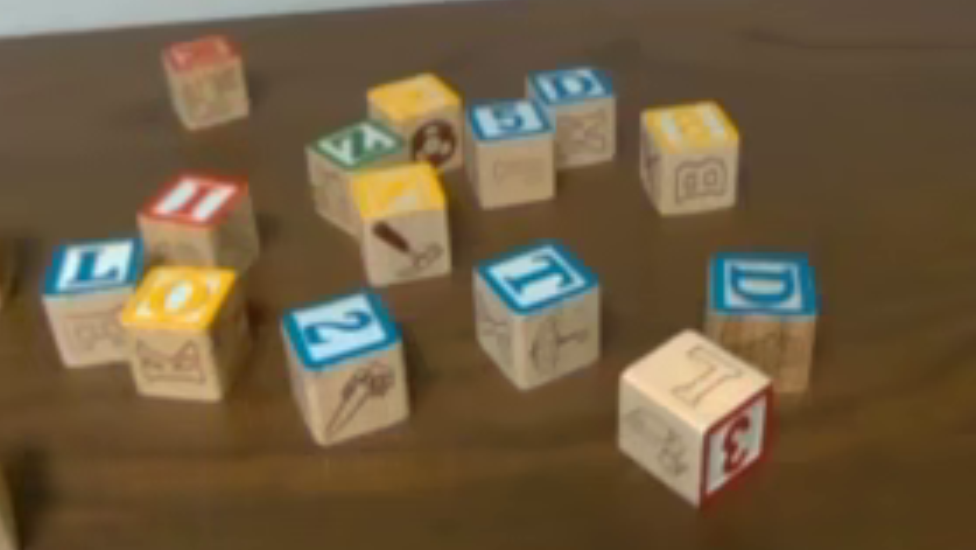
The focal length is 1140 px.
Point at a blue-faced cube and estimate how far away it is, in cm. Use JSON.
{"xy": [536, 313], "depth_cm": 34.1}
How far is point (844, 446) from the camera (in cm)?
32.5
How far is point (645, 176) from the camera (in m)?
0.443
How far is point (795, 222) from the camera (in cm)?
42.2
